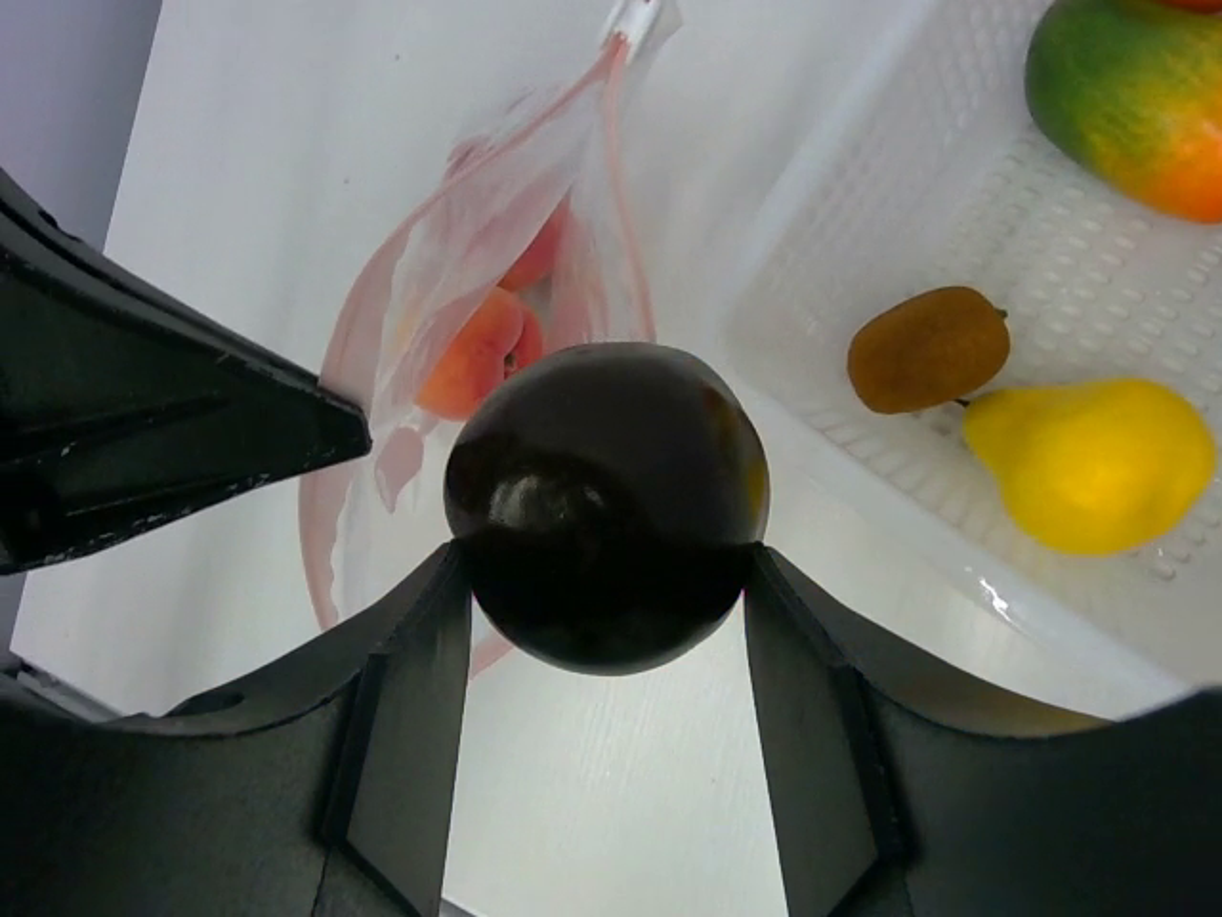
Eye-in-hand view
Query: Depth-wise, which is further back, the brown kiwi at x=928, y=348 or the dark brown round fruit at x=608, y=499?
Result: The brown kiwi.
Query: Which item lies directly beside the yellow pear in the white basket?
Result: A brown kiwi lies next to the yellow pear.
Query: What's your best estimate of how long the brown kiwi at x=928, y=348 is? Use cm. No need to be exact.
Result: Around 7 cm.
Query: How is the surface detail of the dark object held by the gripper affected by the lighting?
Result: Largely lost in shadow
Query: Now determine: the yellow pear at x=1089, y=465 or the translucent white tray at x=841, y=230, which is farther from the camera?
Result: The translucent white tray.
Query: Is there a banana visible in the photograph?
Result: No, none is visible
